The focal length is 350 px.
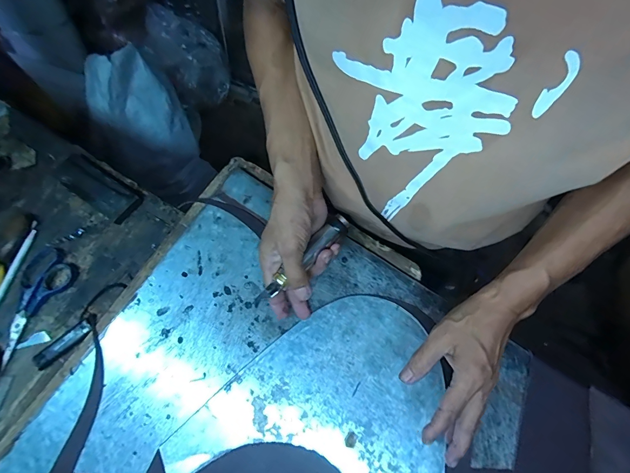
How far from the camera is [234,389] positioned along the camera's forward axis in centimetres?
41.7

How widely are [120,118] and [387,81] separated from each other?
1003 millimetres

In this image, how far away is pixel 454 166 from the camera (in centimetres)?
28.4

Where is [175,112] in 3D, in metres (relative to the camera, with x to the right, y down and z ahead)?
(-0.454, -0.405, 1.138)

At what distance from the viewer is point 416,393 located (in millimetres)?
405

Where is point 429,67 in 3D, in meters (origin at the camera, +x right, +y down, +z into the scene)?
(0.071, -0.105, 0.217)

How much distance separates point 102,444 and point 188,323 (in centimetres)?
15.9

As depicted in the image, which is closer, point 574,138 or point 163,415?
point 574,138

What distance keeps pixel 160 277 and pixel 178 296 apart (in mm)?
36

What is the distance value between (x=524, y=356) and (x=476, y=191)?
246mm

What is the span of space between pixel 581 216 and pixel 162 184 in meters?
1.098

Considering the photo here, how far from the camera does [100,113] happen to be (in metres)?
0.962

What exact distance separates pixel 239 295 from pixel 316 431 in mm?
184

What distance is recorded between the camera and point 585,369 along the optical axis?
1.215 meters

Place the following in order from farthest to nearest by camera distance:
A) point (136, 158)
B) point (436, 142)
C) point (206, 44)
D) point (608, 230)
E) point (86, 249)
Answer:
1. point (206, 44)
2. point (136, 158)
3. point (86, 249)
4. point (608, 230)
5. point (436, 142)

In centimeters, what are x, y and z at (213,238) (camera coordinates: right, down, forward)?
(-13.7, 0.3, 47.3)

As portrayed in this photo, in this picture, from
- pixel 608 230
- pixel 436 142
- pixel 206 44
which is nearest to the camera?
pixel 436 142

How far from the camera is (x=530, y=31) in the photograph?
17.7cm

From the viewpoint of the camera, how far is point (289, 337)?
16.97 inches

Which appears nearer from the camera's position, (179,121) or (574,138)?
(574,138)

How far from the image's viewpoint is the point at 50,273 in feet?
1.608

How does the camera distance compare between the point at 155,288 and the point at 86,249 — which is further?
the point at 86,249

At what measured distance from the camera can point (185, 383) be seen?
421mm
